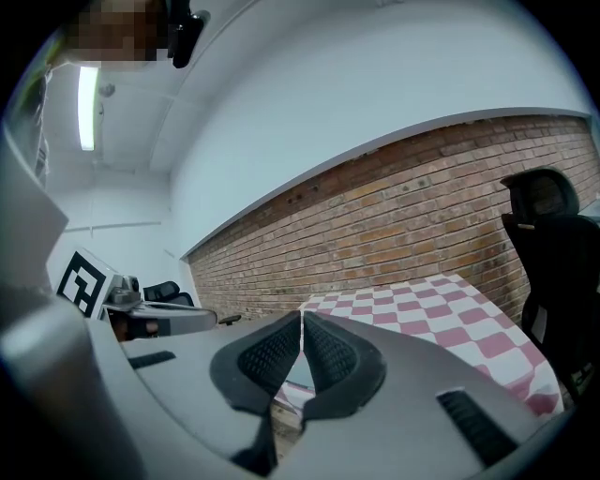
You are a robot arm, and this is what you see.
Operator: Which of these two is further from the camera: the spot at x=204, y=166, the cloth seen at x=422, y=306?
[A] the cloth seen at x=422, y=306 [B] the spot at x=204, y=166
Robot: [B] the spot at x=204, y=166
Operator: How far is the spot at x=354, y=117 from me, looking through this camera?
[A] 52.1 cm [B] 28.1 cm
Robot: [A] 52.1 cm
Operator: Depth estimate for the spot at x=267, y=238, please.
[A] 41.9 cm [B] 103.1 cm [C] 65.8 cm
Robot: [B] 103.1 cm
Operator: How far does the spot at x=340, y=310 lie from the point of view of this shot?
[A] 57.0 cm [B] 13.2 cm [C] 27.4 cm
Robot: [A] 57.0 cm
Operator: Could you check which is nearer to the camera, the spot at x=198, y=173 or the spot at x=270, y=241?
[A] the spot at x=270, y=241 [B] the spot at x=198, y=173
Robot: [A] the spot at x=270, y=241
